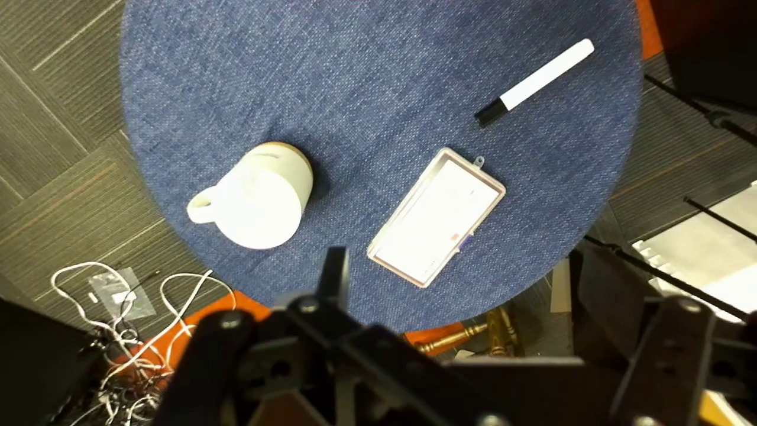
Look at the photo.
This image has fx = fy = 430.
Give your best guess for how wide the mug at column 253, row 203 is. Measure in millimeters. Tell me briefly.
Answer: Maybe 122 mm.
